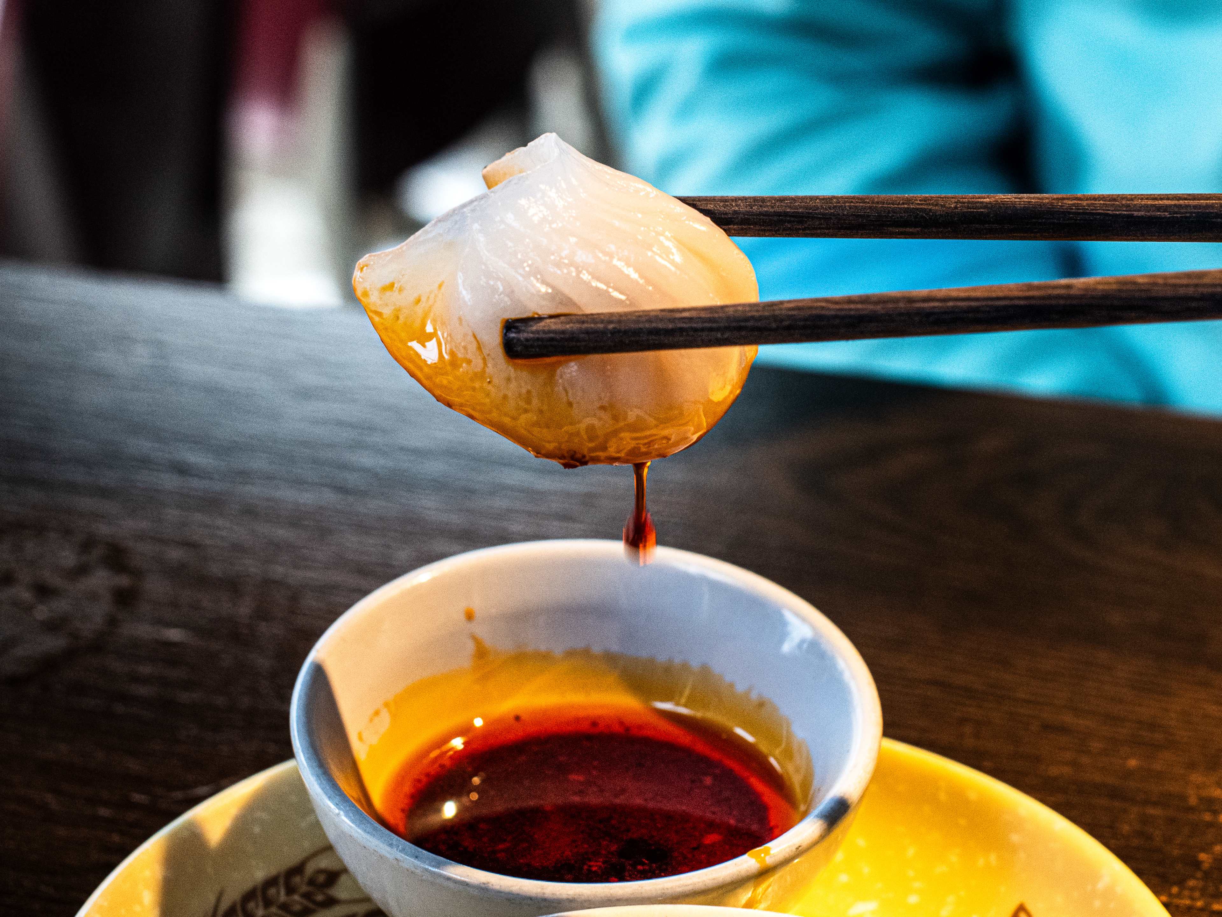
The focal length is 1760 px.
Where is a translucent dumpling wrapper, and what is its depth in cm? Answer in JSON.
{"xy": [562, 269], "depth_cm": 22.3}
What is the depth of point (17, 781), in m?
0.268
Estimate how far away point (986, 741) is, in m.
0.286
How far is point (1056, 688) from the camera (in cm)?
29.9
